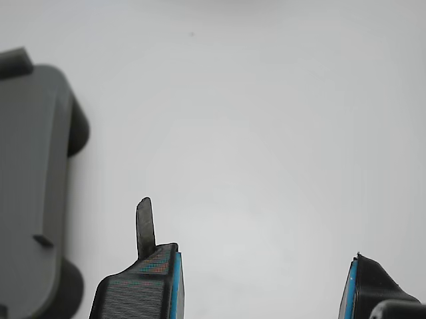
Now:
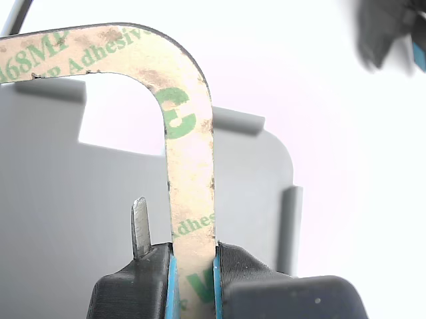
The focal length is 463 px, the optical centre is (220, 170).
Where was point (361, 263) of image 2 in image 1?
[211, 190]
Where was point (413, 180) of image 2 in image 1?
[281, 78]
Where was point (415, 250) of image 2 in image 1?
[302, 160]
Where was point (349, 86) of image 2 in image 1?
[179, 10]
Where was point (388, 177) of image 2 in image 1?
[240, 83]
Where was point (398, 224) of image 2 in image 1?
[265, 133]
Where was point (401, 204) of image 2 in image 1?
[265, 108]
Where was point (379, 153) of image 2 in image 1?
[223, 61]
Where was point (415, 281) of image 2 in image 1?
[312, 202]
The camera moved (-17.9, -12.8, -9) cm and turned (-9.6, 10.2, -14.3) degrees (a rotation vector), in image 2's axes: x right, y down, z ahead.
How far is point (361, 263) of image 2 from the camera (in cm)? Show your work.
Match in image 1: (211, 190)
Lens distortion: too large to triangulate
Depth by eye ≈ 38.2 cm
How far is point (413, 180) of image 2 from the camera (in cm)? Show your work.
Match in image 1: (281, 78)
Lens distortion: too large to triangulate
Depth by eye ≈ 41.5 cm
